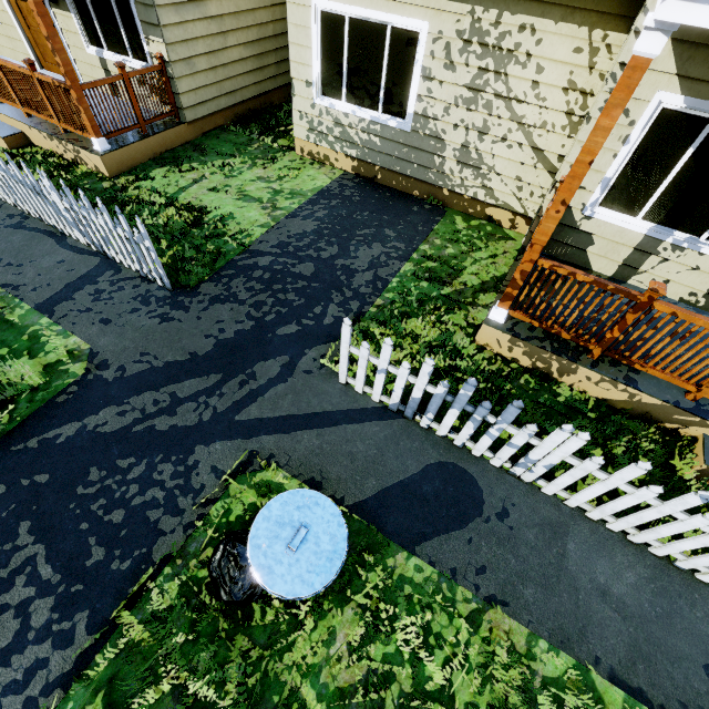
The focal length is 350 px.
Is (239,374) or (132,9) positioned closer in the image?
(239,374)

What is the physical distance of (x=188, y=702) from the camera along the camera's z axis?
2.60 meters

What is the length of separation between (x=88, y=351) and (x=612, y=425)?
6310mm

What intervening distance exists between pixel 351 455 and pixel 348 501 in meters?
0.46

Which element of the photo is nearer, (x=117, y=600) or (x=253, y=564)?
(x=253, y=564)

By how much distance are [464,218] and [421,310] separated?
257 cm

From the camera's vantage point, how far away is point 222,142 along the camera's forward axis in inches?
303

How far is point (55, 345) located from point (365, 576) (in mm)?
4333

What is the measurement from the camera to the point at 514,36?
4648 mm

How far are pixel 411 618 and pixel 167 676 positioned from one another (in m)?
1.91

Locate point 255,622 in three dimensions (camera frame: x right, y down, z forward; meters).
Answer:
(-0.81, 2.18, 2.89)

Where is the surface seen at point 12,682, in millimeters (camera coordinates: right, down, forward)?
(-2523, 2425, 2617)

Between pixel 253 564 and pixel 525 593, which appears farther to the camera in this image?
pixel 525 593

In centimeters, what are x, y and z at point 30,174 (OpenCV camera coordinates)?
(-443, -246, 485)

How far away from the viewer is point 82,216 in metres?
4.89

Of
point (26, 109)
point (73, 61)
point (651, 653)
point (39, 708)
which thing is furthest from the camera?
point (73, 61)

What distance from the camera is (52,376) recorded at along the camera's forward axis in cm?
408

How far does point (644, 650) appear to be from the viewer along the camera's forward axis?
293 cm

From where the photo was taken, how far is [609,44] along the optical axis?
4285 mm

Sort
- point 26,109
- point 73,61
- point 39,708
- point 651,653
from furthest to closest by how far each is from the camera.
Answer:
point 73,61 > point 26,109 > point 651,653 > point 39,708

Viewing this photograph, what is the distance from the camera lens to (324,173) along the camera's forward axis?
7.17m

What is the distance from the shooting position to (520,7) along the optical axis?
445 cm

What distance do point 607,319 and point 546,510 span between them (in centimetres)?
264
